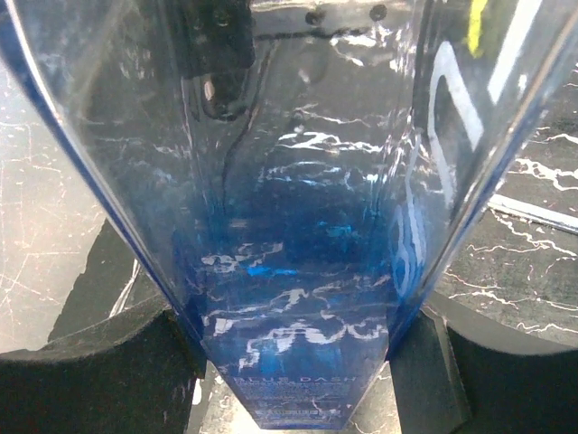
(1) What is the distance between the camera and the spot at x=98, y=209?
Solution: 40.2 centimetres or so.
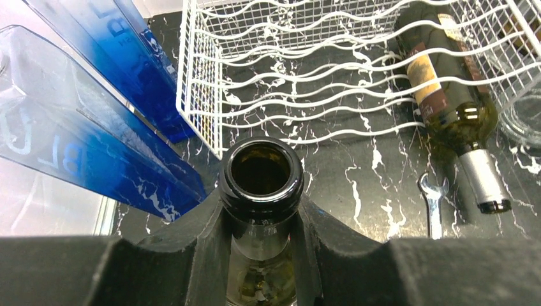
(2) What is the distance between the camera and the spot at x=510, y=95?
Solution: 31.3 centimetres or so.
